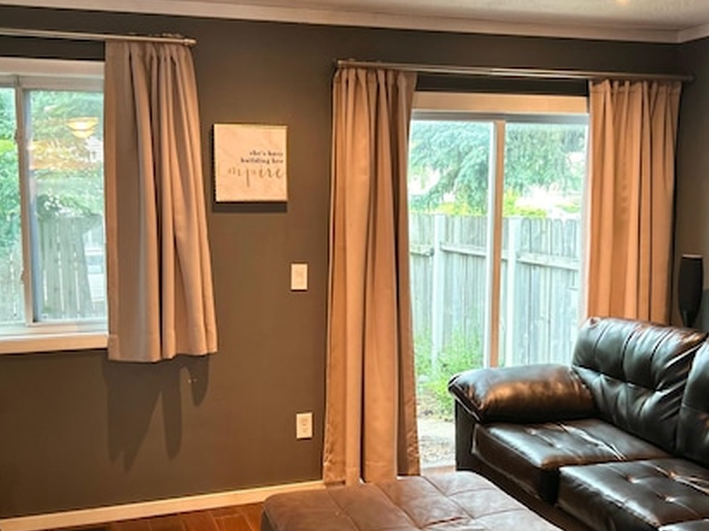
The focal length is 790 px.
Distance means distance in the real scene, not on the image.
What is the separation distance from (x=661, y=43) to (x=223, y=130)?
2479 mm

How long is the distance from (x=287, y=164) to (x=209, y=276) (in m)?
0.66

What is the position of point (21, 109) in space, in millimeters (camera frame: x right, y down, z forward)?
(-1469, -687, 3452)

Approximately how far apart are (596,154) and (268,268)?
1.86 metres

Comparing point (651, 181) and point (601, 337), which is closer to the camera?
point (601, 337)

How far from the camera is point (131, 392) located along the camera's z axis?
11.9ft

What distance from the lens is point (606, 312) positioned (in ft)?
14.3

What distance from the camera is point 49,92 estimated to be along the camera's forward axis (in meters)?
3.51

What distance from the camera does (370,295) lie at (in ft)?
12.8

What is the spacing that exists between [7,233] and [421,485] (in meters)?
2.14

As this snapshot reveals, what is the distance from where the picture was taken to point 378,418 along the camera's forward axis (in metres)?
3.91

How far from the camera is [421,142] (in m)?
4.17

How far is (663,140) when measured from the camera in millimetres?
4356

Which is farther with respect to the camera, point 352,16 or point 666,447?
point 352,16

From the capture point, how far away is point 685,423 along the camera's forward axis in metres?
3.08

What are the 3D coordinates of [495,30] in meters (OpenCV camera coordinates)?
(0.72, -1.20, 4.11)

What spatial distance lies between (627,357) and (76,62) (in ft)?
8.96

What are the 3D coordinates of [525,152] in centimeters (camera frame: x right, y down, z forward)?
(93, -61, 437)

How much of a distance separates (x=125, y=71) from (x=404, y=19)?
138cm

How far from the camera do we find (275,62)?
3749mm

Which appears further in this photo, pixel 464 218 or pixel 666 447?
pixel 464 218
